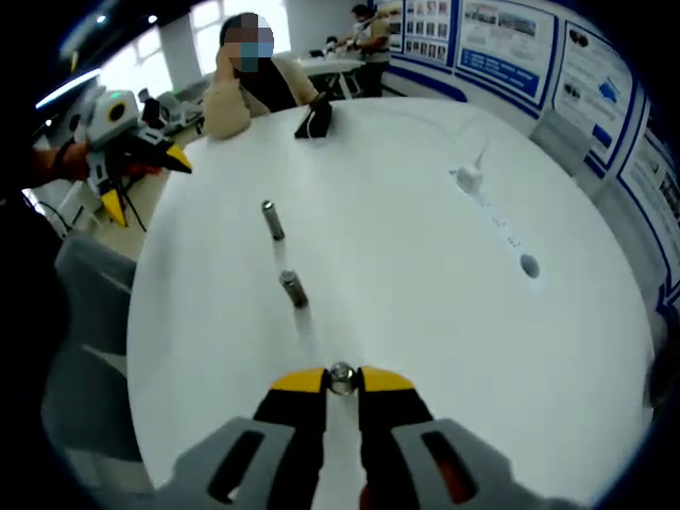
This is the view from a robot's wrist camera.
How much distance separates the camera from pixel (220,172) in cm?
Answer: 37.9
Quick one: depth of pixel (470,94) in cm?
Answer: 158.2
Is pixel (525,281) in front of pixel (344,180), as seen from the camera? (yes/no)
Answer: Yes.
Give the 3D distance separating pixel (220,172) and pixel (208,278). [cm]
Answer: 25.8
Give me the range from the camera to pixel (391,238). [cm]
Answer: 26.9
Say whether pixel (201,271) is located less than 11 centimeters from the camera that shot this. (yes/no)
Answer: No.
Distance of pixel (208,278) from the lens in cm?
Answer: 24.5
